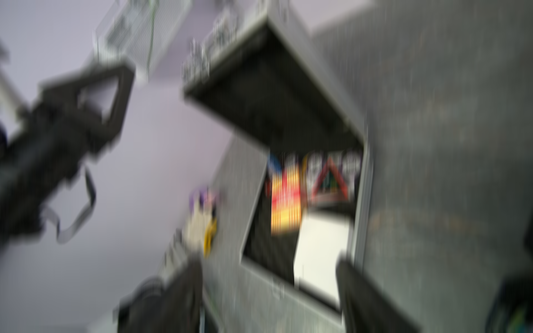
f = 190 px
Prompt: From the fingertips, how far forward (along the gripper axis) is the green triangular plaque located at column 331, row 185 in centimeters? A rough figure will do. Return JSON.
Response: {"estimate_cm": 17}

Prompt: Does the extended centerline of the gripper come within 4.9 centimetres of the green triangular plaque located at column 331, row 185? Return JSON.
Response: {"estimate": false}

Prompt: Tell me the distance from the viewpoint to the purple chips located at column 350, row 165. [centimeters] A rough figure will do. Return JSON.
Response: {"estimate_cm": 27}

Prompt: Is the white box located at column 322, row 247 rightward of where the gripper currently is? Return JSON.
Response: {"estimate": true}

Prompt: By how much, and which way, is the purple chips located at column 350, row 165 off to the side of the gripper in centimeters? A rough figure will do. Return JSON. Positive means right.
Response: {"right_cm": 12}

